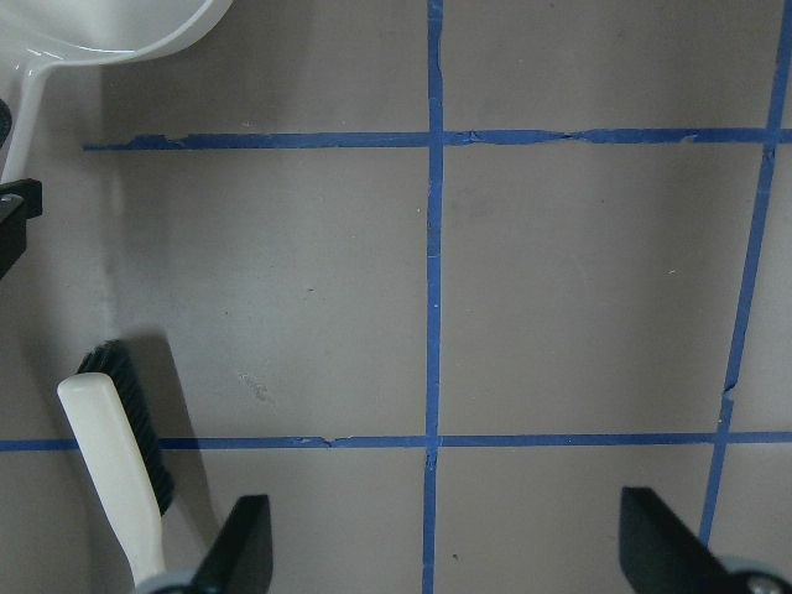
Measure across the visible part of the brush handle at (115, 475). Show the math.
Physical span ≈ 3.9 cm
Edge pixels: (94, 485), (144, 464)
Span in the image = √((144 − 94)² + (485 − 464)²) = 54 px
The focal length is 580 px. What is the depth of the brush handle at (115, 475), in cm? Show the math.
Depth = focal length × physical span / span in the image = 580 × 3.9 / 54 = 41.9 cm
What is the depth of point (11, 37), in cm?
38.5
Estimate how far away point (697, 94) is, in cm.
39.8
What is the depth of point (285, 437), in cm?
47.2
